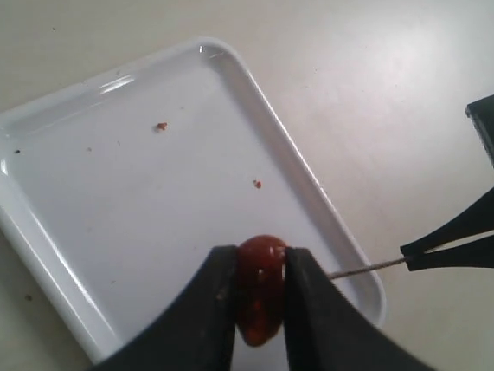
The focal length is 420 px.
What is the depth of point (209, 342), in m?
0.072
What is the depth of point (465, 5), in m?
0.553
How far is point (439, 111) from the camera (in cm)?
46.1
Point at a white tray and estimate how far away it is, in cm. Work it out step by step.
Pixel: (112, 205)
Edges: (16, 249), (294, 146)
Size in pixels = sqrt((294 - 16)**2 + (249 - 146)**2) = 296 px
Physical size ~ 19.6 cm
Depth = focal length * physical size / size in pixels = 420 * 19.6 / 296 = 27.8 cm
